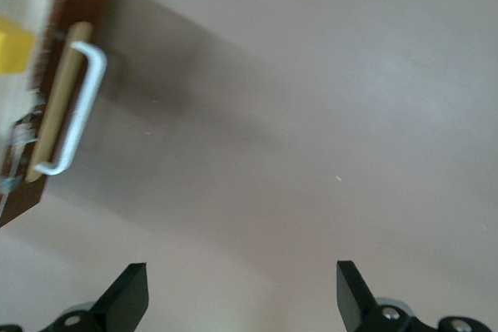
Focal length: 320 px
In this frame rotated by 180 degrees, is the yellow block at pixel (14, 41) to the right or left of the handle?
right
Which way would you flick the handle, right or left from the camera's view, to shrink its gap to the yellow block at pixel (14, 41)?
left
